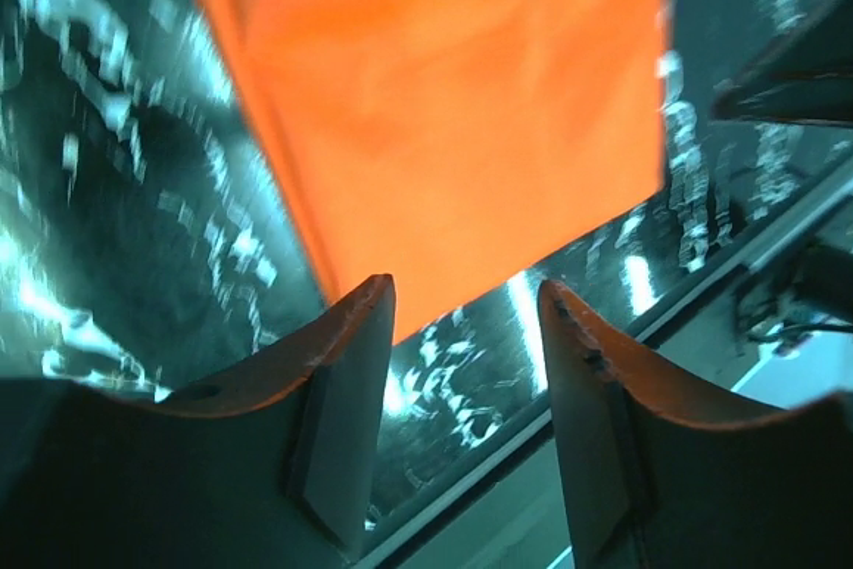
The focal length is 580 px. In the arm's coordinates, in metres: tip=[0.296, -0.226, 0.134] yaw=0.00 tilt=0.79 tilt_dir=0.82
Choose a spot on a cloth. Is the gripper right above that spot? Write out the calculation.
Cloth: at (439, 31)
Where the gripper would land: (311, 192)
Offset right in the picture ≈ 0.059 m
Offset up in the picture ≈ 0.064 m
Picture right, in the arm's axes = (cos(yaw), sin(yaw)) = (cos(0.00), sin(0.00)) = (1.000, 0.000)
Picture up, in the arm's axes = (-sin(yaw), cos(yaw)) = (0.000, 1.000)
Move = offset right × picture right + offset up × picture up = 0.059 × (1.000, 0.000) + 0.064 × (0.000, 1.000) = (0.059, 0.064) m
Goal = tip + move = (0.296, -0.226) + (0.059, 0.064) = (0.355, -0.162) m
Distance to move = √(0.059² + 0.064²) = 0.087 m
Lined up (within 0.02 m)? 0.087 ≥ 0.02, so no
